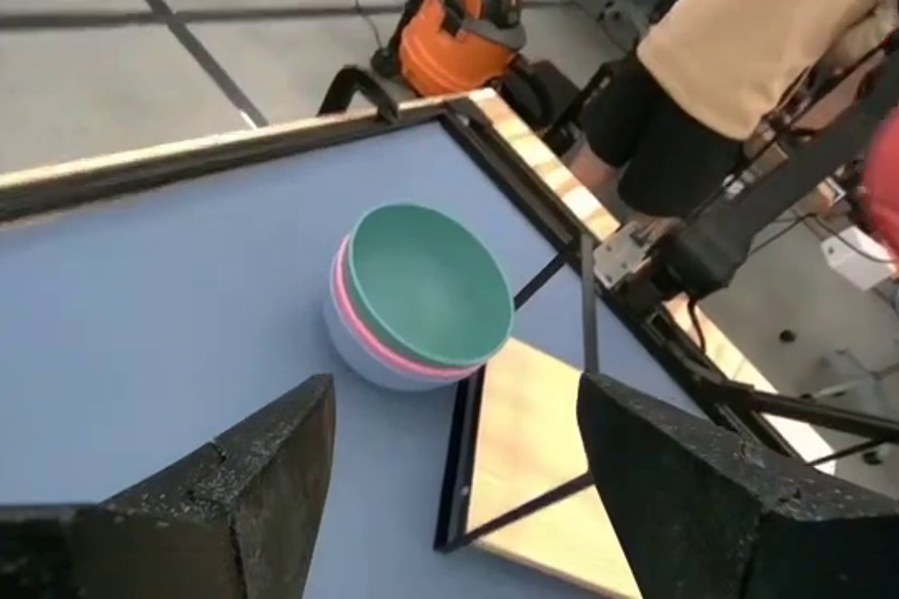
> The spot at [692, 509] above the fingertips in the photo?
No.
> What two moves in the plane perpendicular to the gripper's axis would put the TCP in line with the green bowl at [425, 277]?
Right by 0.2 centimetres, then down by 8.5 centimetres.
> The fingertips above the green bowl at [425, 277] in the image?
No.
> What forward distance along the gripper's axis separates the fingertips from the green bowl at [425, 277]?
36.4 centimetres.
